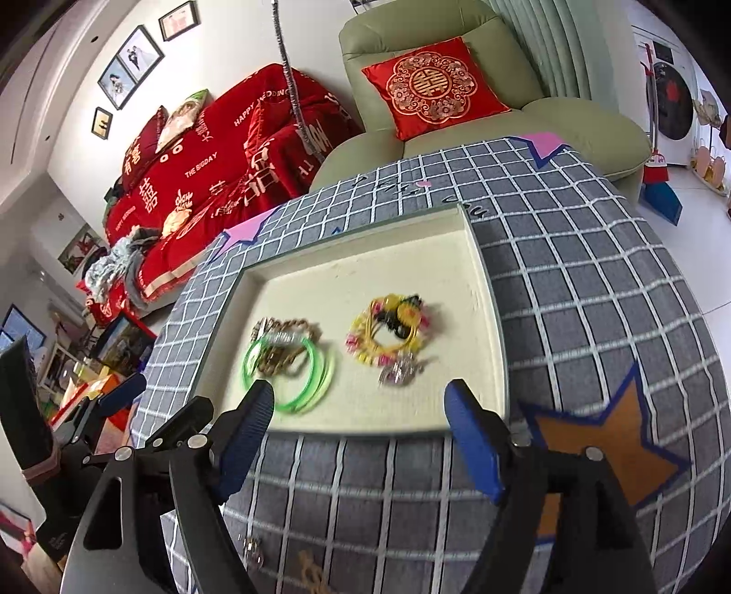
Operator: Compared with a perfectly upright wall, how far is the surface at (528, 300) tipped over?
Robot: 90 deg
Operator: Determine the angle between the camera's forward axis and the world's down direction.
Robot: 46 deg
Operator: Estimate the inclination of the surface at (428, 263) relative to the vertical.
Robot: 90 deg
